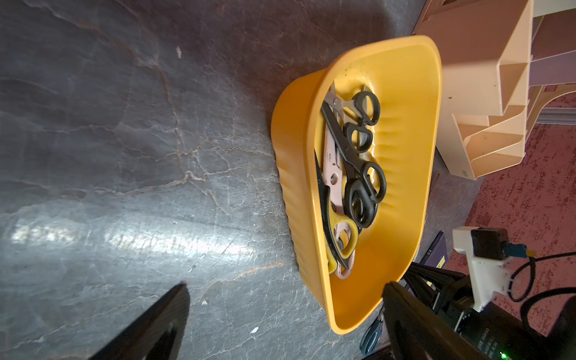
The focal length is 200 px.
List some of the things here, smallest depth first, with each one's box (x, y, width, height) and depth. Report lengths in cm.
beige desk organizer: [413, 0, 120, 180], 18.1 cm
yellow plastic bin: [271, 36, 171, 298], 18.9 cm
yellow-handled scissors: [315, 154, 43, 119], 20.0 cm
black-handled scissors: [325, 90, 55, 36], 20.1 cm
black-handled scissors: [321, 91, 65, 137], 23.8 cm

